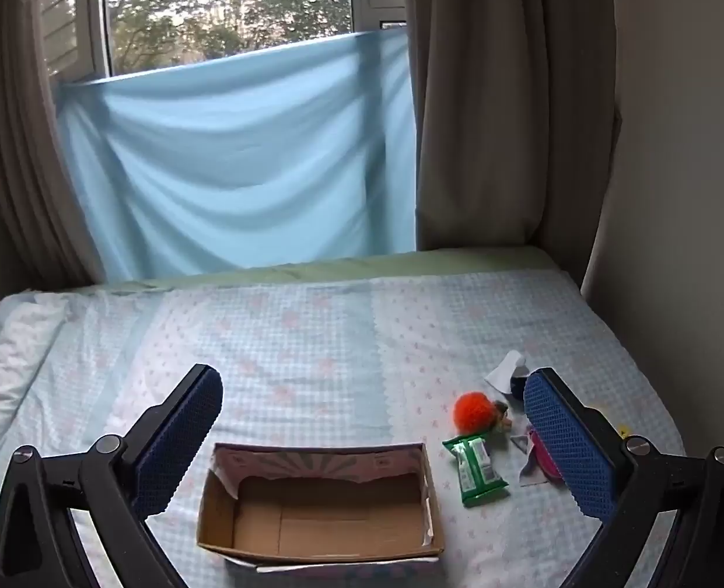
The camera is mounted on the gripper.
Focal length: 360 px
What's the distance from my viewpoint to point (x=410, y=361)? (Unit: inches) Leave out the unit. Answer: 28.2
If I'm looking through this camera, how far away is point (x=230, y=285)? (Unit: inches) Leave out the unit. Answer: 37.5
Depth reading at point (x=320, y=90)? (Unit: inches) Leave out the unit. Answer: 36.3
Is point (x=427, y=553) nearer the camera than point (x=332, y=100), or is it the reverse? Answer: point (x=427, y=553)
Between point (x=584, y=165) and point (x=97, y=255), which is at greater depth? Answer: point (x=97, y=255)
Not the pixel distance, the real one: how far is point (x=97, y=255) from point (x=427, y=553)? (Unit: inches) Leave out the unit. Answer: 52.9
